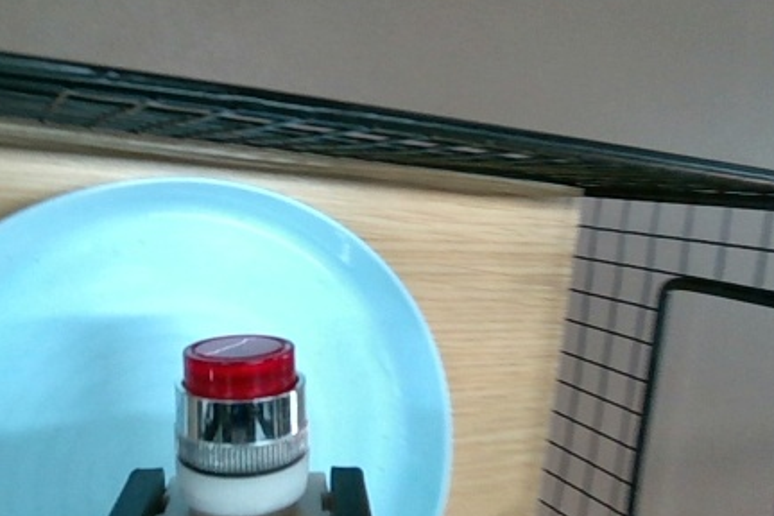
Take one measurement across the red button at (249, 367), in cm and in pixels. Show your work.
Physical size ~ 2.3 cm
Edges: (185, 367), (294, 367)
Apparent size = 294 - 185 = 109 px
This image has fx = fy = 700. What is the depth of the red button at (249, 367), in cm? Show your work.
Distance = focal length * physical size / apparent size = 700 * 2.3 / 109 = 14.8 cm
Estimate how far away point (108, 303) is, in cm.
24.1
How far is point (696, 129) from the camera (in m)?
0.520
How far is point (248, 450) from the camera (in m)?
0.138
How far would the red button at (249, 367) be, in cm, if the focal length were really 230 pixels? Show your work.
Distance = focal length * physical size / apparent size = 230 * 2.3 / 109 = 4.9 cm
